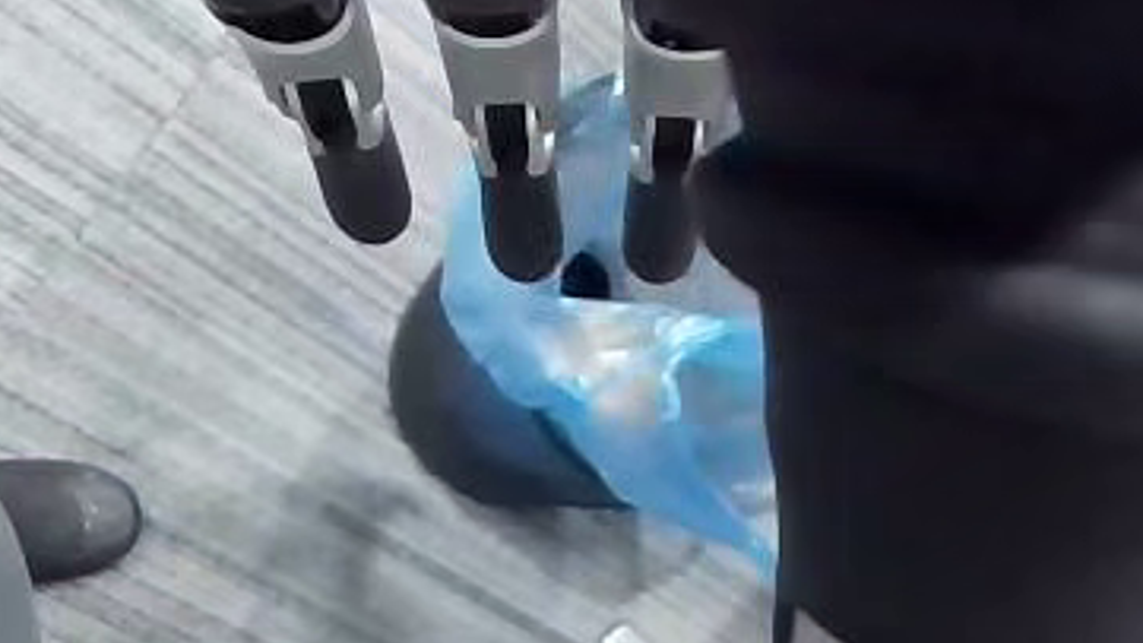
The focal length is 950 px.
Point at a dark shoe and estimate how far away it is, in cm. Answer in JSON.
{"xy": [71, 514], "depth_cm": 49.3}
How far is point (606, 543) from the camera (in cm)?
67.7
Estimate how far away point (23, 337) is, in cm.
51.1
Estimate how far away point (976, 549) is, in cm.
6.2
